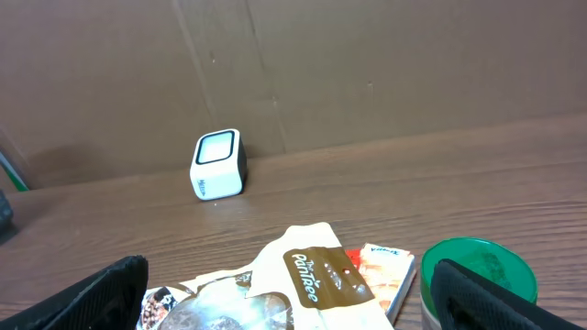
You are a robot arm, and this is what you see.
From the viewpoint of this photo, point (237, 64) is 0.581 metres away.
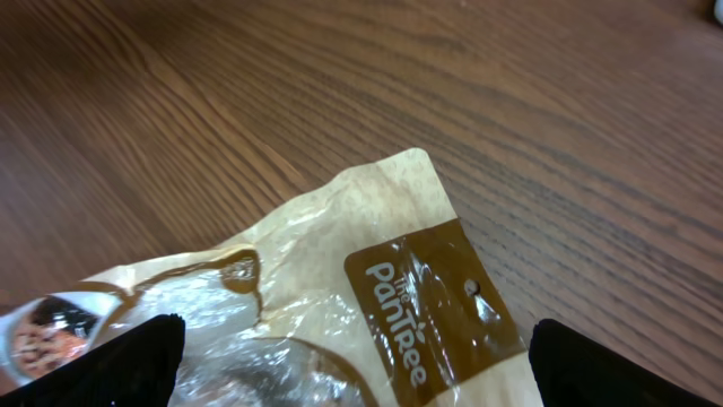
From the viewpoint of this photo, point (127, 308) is 0.182 metres away.
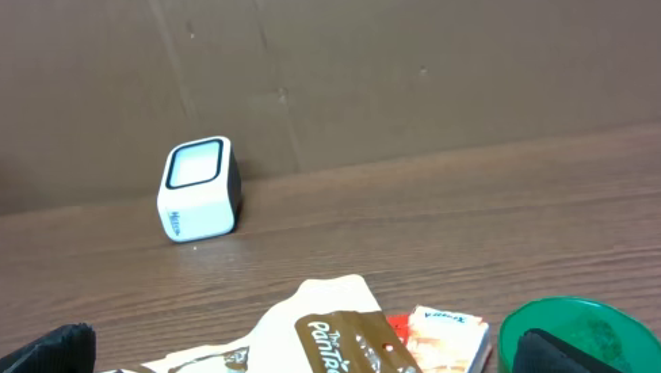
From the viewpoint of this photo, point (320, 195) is 0.558 metres away.
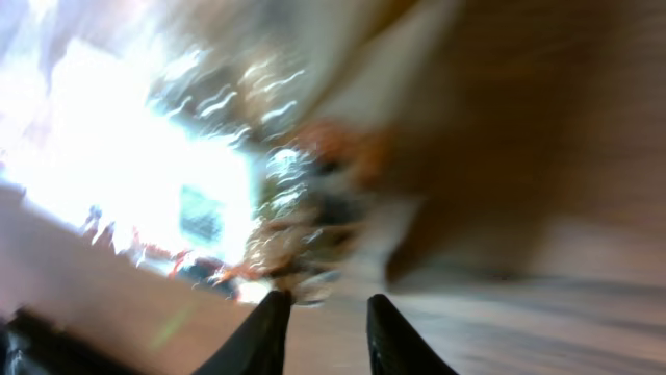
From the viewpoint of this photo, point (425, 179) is 0.080 metres away.
